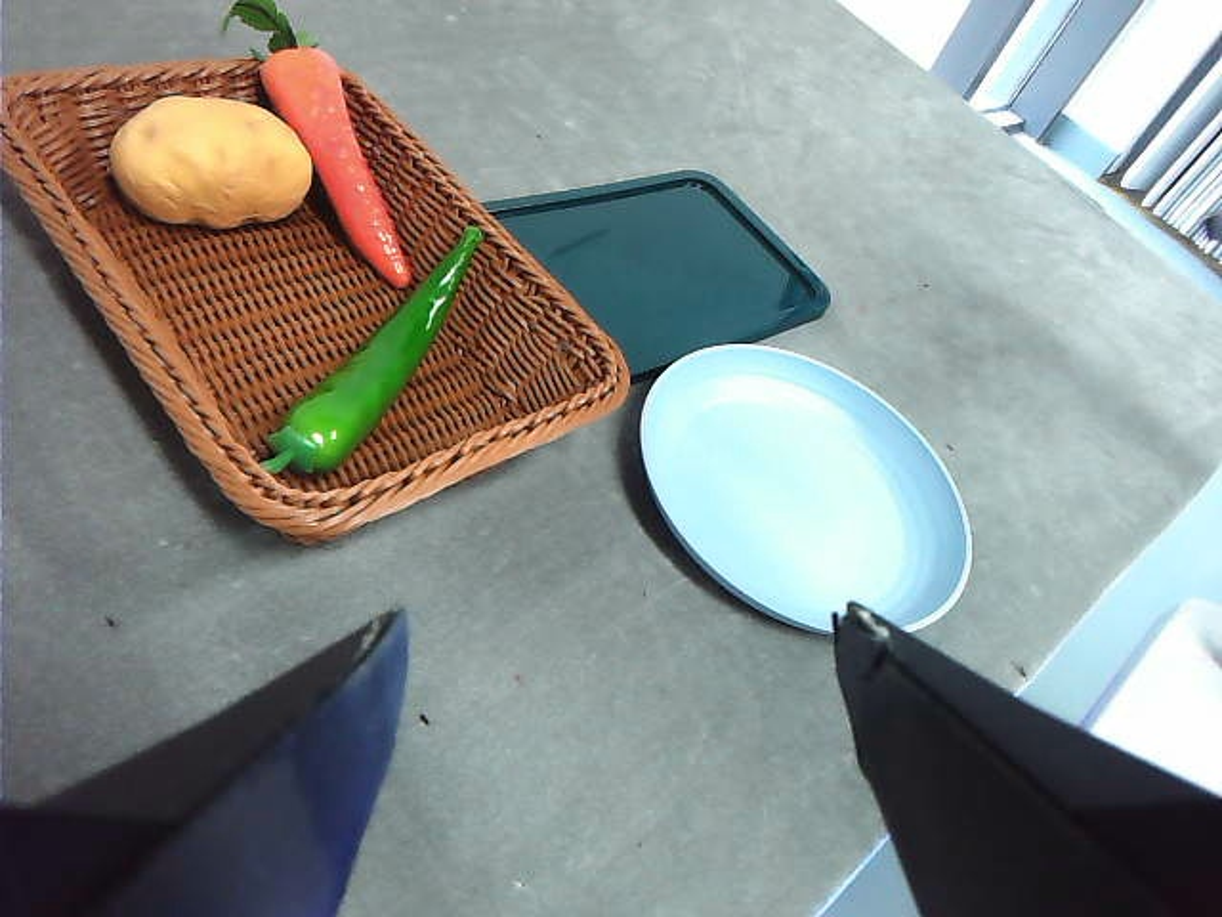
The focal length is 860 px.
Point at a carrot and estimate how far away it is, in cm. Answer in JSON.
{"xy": [335, 132], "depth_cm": 46.3}
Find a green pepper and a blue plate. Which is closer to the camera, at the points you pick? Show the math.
Green pepper: pixel (375, 363), depth ≈ 39.9 cm
Blue plate: pixel (802, 482), depth ≈ 50.8 cm
Comparison: 39.9 < 50.8
Closer to the camera: green pepper
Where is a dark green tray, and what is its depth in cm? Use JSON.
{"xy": [657, 256], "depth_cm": 59.6}
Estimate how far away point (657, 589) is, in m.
0.425
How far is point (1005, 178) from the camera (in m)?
0.894
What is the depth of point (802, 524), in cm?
48.5
